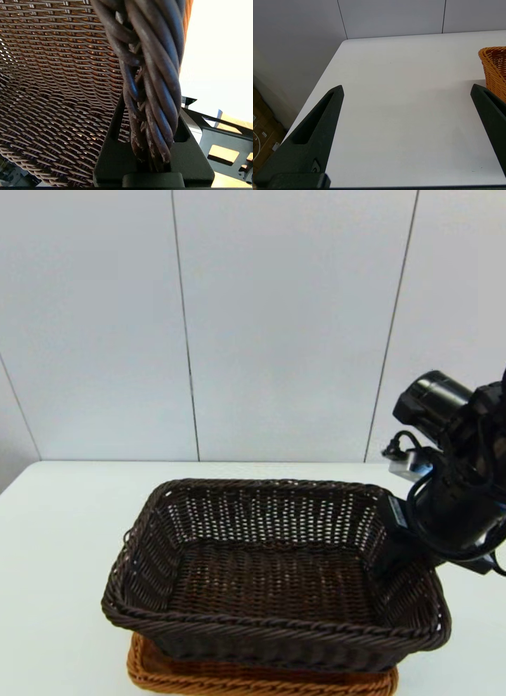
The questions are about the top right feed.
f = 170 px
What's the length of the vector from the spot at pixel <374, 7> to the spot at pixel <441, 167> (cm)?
~61.2 centimeters

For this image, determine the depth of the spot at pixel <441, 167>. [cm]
I'd say 27.4 centimeters.

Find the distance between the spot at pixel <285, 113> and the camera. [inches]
Roughly 43.2 inches.

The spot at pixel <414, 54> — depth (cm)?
Somewhere near 58.4 centimeters.

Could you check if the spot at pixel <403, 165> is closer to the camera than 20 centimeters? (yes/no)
No.

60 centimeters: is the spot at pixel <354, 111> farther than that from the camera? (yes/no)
No.

